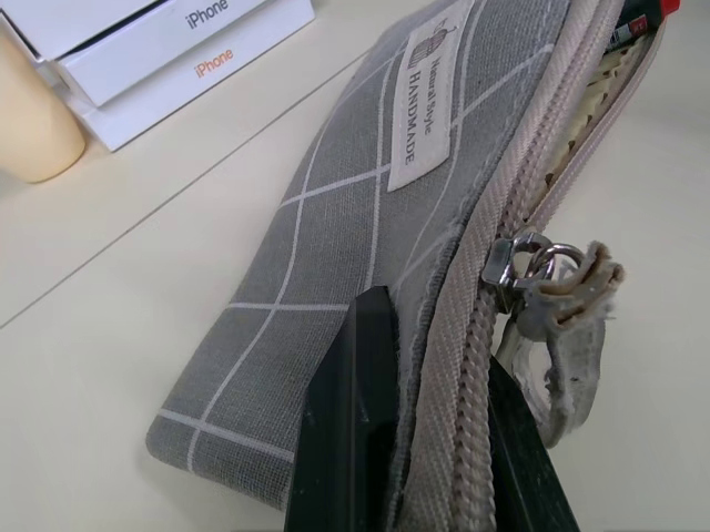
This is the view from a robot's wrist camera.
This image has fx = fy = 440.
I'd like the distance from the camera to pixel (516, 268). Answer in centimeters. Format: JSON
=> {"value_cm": 7.0}
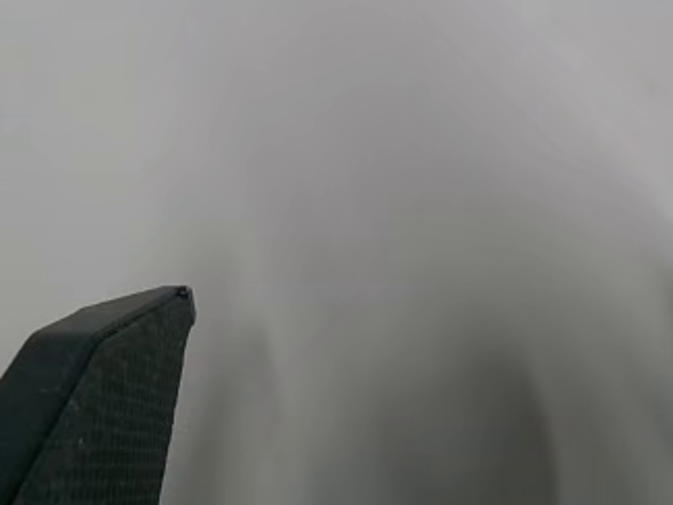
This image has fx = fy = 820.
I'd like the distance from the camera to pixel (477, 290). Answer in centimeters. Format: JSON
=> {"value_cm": 12.9}
